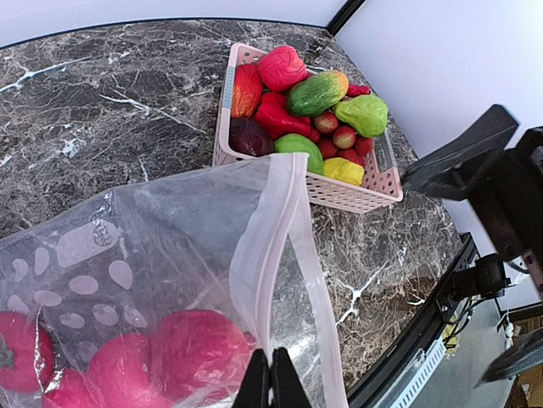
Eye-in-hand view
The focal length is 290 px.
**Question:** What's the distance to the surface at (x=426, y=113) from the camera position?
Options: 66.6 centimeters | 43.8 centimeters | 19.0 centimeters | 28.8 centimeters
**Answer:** 66.6 centimeters

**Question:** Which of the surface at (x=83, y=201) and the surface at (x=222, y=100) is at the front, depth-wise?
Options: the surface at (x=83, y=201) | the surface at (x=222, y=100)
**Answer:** the surface at (x=83, y=201)

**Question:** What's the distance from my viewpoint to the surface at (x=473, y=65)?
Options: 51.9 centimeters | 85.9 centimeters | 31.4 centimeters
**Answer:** 51.9 centimeters

